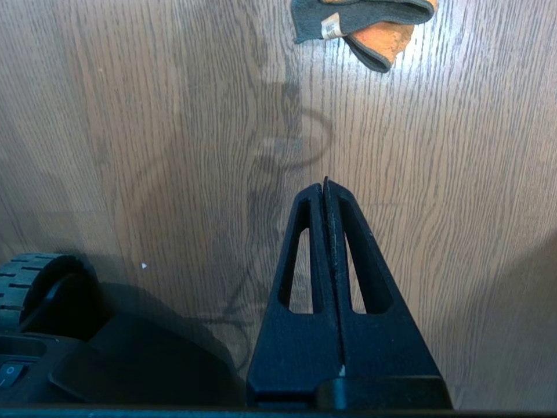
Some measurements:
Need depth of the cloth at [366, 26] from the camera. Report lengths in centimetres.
~32.9 centimetres.
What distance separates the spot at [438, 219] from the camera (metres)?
~0.453 metres.
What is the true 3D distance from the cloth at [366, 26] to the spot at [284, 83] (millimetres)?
~106 millimetres.
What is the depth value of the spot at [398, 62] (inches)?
~15.1 inches.
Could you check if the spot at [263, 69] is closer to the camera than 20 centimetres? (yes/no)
No.
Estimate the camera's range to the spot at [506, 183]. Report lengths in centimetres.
~42.9 centimetres.
